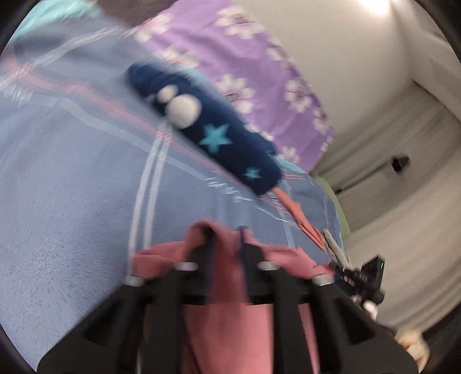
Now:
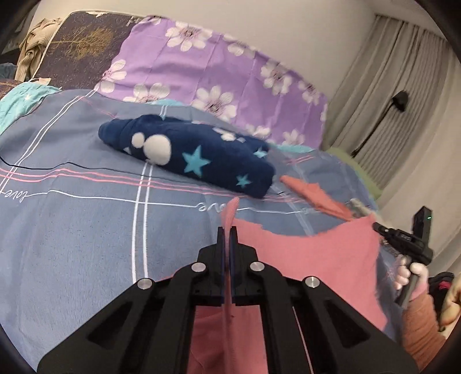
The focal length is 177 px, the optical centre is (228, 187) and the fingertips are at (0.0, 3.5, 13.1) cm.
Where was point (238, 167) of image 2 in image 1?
[253, 159]
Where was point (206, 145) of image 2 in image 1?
[232, 126]
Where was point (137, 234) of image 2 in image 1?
[146, 185]
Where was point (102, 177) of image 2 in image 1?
[118, 114]
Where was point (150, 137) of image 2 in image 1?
[183, 95]
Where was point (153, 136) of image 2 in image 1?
[186, 95]
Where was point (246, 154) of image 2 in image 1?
[262, 150]
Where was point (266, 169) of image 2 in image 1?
[275, 171]
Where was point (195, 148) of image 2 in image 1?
[220, 124]
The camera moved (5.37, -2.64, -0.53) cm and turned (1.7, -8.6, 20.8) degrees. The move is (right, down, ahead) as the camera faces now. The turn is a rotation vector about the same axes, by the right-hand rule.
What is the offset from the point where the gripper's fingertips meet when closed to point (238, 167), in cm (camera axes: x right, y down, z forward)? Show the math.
Match in image 1: (253, 159)
Lens distortion: small
With the camera's turn undone = (253, 159) rotated by (-1.7, 8.6, -20.8) degrees = (269, 151)
Shift in x = 269 − 238 = 31 px
Pixels from centre = 269 − 228 = 41 px
Depth = (focal length × move right − pixels from centre × move ahead) / shift = (177 × 5.37 − 41 × (-0.53)) / 31 = (950.49 − (-21.73)) / 31 = 972.22 / 31 = 31.4 cm
Right of the camera = (x − centre x) × depth / focal length = (238 − 228) × 31.4 / 177 = 1.8 cm
Down from the camera = (y − centre y) × depth / focal length = (167 − 187) × 31.4 / 177 = -3.5 cm
From the fingertips = (right, down, depth) − fingertips = (1.8, -3.5, 31.4) − (0.0, 3.5, 13.1) = (1.8, -7.0, 18.3) cm
Would the fingertips close on that exact spot? no
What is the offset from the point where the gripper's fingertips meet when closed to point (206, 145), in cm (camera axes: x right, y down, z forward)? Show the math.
Match in image 1: (232, 126)
Lens distortion: small
With the camera's turn undone = (232, 126) rotated by (-1.7, 8.6, -20.8) degrees = (237, 129)
Shift in x = 237 − 206 = 31 px
Pixels from centre = 237 − 228 = 9 px
Depth = (focal length × move right − pixels from centre × move ahead) / shift = (177 × 5.37 − 9 × (-0.53)) / 31 = (950.49 − (-4.77)) / 31 = 955.26 / 31 = 30.8 cm
Right of the camera ≈ -4.0 cm
Down from the camera ≈ -7.5 cm
From the fingertips = (right, down, depth) − fingertips = (-4.0, -7.5, 30.8) − (0.0, 3.5, 13.1) = (-4.0, -11.0, 17.7) cm
Would the fingertips close on that exact spot? no
